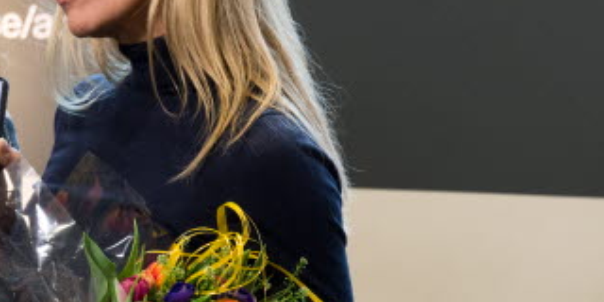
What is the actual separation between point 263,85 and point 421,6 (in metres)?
1.87

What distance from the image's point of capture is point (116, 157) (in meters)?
1.66

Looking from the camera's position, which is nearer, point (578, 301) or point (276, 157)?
point (276, 157)

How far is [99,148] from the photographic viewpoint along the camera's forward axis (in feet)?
5.53

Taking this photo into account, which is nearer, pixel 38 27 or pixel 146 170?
pixel 146 170

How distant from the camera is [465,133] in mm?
3388

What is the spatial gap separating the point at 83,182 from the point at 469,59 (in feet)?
6.44

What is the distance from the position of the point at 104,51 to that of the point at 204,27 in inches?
15.1

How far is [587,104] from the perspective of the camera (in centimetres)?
328

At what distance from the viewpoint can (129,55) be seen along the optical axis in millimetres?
1706

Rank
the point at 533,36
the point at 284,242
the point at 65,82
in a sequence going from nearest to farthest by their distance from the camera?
the point at 284,242
the point at 65,82
the point at 533,36

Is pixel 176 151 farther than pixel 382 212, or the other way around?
pixel 382 212

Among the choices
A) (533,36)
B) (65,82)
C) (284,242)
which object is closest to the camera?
(284,242)

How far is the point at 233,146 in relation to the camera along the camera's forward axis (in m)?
1.53

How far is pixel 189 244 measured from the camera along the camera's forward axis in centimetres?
153

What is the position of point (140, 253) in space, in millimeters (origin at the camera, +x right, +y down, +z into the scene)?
(-166, 106, 1443)

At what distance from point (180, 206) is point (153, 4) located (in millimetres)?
239

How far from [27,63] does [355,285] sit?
1077 millimetres

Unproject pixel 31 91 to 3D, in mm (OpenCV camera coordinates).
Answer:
(-727, -162, 3759)

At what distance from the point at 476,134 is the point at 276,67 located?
1809 mm

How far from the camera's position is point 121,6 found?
5.35 ft

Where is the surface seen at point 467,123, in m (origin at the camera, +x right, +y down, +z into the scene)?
(0.41, -0.07, 3.38)

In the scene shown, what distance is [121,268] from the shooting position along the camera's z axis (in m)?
1.45
